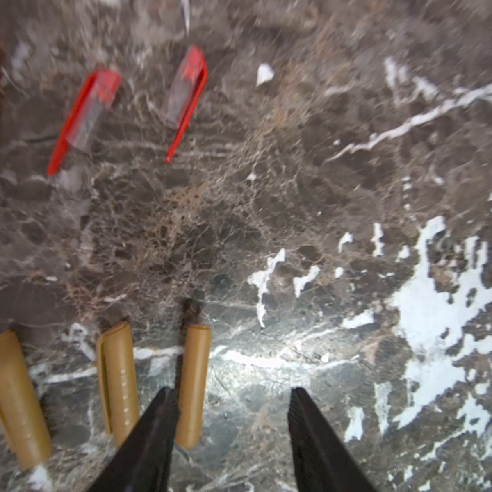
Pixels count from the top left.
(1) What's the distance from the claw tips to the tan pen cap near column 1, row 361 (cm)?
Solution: Around 10.1 cm, I'd say.
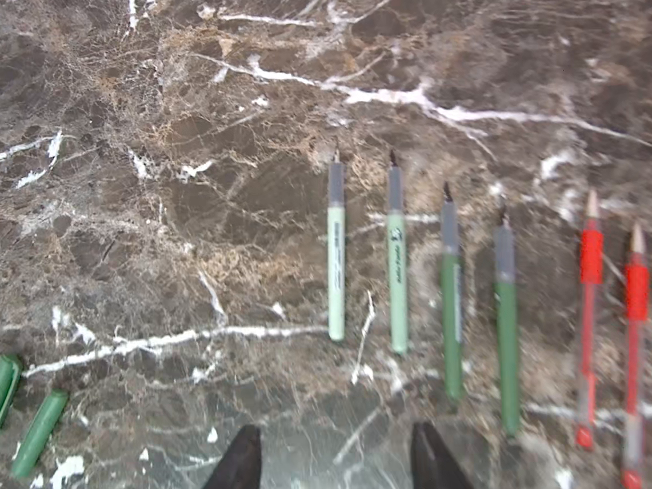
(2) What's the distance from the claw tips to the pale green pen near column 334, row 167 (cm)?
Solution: Around 18.8 cm, I'd say.
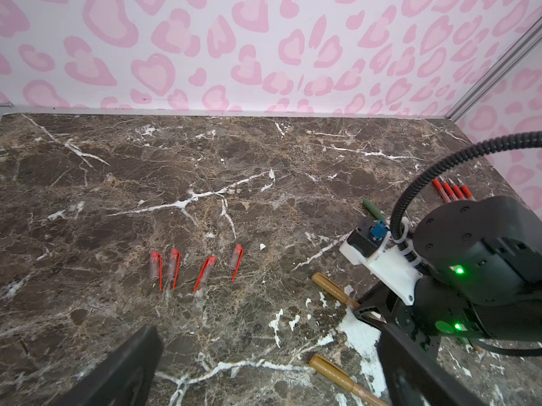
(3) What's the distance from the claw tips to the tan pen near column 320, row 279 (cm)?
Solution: Around 27.4 cm, I'd say.
